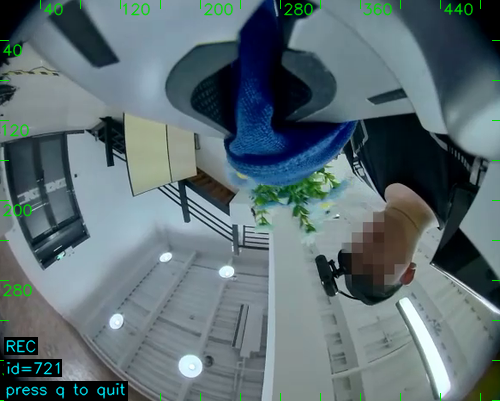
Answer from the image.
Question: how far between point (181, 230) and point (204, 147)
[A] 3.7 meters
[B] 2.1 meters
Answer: A

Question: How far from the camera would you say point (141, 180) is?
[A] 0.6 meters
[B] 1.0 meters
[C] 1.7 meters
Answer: C

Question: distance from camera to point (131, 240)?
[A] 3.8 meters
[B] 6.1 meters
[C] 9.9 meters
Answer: A

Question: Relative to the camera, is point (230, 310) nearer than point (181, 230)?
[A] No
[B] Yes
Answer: B

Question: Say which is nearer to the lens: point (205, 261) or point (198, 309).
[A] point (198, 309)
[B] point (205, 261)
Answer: A

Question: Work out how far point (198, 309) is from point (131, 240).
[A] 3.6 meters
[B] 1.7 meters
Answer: A

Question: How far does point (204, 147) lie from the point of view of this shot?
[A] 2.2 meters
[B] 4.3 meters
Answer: B

